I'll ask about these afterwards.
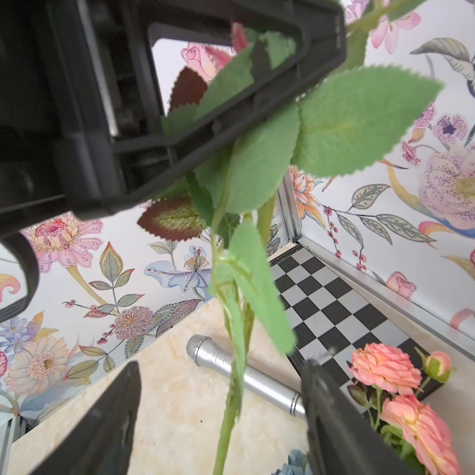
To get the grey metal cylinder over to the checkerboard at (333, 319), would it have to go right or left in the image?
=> Right
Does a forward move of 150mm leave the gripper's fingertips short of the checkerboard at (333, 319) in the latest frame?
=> Yes
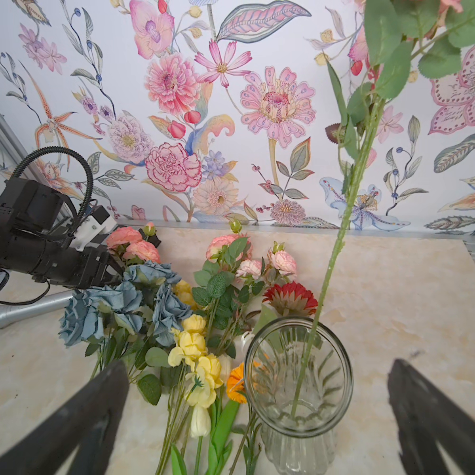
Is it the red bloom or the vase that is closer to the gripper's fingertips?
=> The vase
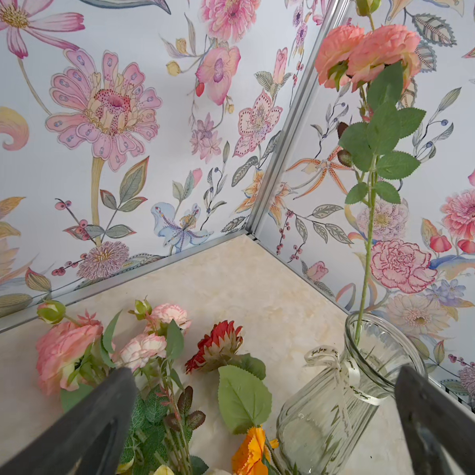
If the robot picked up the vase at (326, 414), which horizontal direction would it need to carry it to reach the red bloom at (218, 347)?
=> Left
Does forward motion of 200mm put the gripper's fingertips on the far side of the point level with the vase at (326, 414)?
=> Yes
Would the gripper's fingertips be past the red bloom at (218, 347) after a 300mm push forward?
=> Yes
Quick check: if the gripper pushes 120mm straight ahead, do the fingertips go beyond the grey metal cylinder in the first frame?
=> No
